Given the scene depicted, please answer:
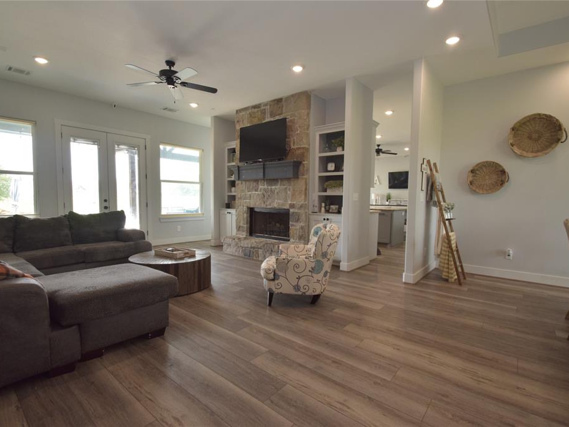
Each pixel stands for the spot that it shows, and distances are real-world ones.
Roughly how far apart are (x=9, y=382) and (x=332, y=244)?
99.1 inches

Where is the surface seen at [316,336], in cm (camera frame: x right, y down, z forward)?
(27, 104, 233)

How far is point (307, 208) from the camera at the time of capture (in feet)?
16.2

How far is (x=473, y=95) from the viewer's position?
170 inches

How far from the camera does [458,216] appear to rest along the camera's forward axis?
4.50 metres

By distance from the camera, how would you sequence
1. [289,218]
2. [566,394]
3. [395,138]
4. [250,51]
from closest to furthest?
1. [566,394]
2. [250,51]
3. [289,218]
4. [395,138]

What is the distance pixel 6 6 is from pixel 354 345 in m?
4.45

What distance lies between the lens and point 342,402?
1.58m

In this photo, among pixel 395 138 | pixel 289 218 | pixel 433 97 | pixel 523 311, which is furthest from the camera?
pixel 395 138

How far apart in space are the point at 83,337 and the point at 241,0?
303 centimetres

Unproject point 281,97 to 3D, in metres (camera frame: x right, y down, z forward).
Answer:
(-0.05, -2.17, 5.18)

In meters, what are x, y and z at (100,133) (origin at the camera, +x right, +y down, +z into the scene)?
(-3.70, -1.62, 5.56)

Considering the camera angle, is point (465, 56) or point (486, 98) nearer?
point (465, 56)

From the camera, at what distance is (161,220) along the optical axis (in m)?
6.55

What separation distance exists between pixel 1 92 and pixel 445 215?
7199 millimetres

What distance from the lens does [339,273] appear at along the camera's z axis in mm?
4274

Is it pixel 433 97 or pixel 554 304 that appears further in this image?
pixel 433 97

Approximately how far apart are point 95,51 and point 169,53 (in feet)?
2.99

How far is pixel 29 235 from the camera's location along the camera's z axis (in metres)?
3.46

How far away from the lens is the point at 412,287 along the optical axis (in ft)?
12.1

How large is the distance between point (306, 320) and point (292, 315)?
0.18 meters

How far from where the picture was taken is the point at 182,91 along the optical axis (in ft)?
16.0

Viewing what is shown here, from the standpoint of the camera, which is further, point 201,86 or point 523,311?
point 201,86
